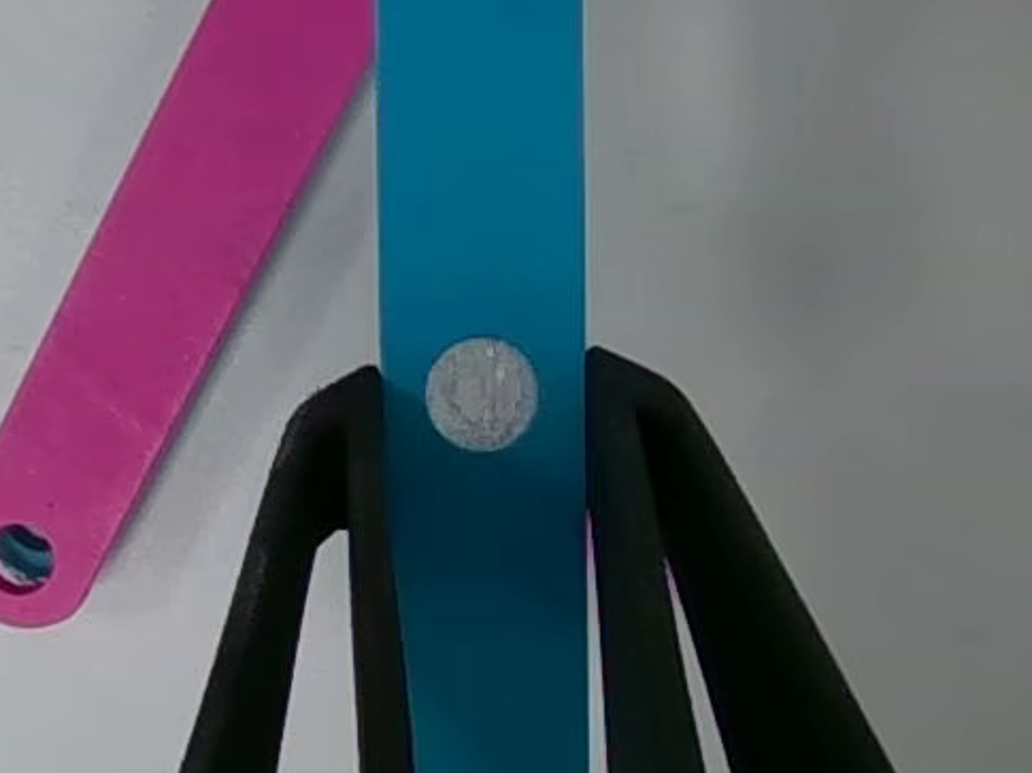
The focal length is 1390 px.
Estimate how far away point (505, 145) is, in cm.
12.4
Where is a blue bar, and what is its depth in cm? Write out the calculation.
Pixel: (481, 71)
Edge pixels: (384, 380), (584, 374)
Apparent size = √((584 − 384)² + (380 − 374)²) = 200 px
Real size ≈ 1.8 cm
Distance = focal length × real size ÷ apparent size = 1390 × 1.8 ÷ 200 = 12.5 cm
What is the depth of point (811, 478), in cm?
18.4
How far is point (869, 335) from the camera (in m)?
0.179
